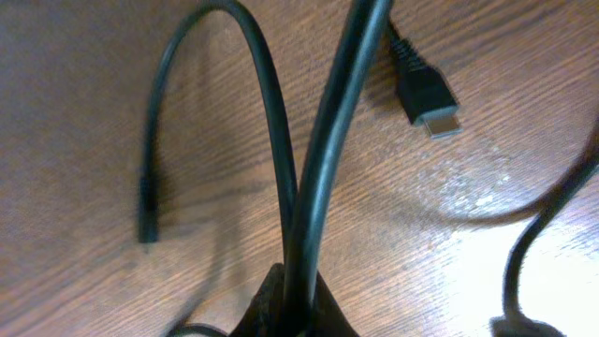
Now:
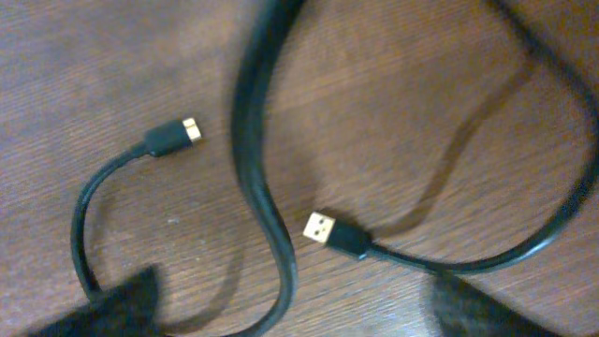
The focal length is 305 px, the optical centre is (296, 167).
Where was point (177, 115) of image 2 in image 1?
out of view
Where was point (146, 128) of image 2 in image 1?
out of view
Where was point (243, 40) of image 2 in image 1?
out of view
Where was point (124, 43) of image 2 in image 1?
out of view
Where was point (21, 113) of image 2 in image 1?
out of view
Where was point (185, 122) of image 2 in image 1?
out of view
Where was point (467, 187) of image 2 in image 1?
out of view
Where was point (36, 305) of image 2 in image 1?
out of view
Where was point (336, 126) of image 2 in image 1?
out of view
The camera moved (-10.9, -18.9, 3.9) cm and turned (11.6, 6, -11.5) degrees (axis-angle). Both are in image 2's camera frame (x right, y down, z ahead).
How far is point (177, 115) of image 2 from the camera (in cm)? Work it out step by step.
Same point in image 1: out of view, so can't triangulate
Depth by eye ≈ 17.1 cm
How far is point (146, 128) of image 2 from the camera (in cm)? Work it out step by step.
Same point in image 1: out of view, so can't triangulate
Depth by eye ≈ 17.0 cm
